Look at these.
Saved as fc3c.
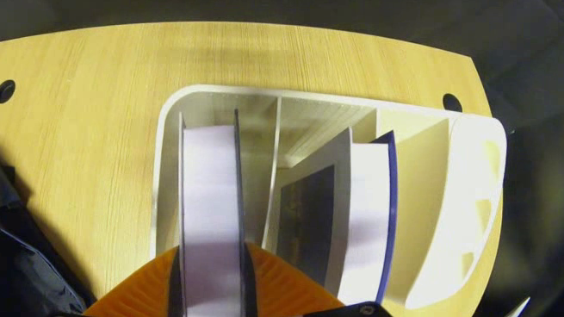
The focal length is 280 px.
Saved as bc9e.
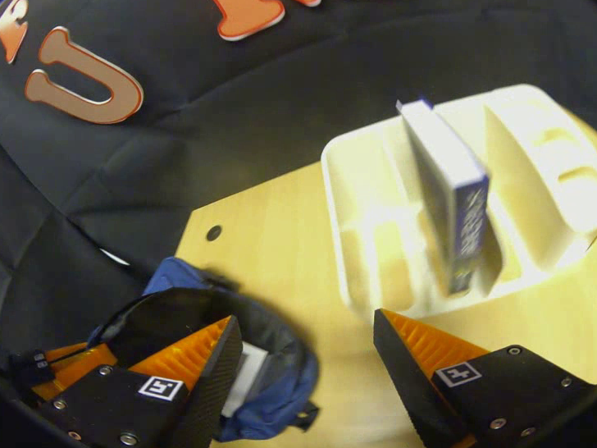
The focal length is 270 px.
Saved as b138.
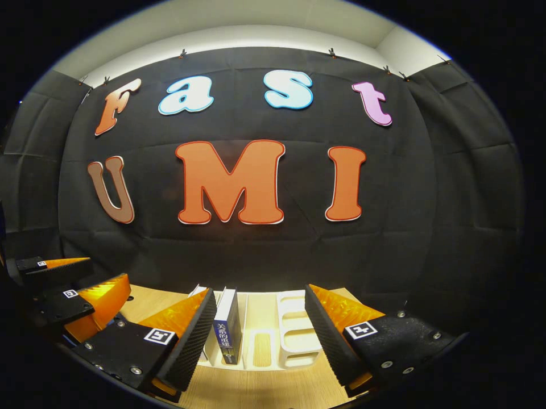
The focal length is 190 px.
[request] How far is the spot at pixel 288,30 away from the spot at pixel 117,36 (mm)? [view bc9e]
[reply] 314 mm
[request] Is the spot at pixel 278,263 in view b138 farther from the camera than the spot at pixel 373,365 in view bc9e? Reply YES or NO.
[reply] YES
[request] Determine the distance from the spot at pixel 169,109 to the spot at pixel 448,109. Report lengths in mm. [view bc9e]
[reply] 497 mm
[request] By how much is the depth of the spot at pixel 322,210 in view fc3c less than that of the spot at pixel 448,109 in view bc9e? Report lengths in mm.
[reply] 95 mm
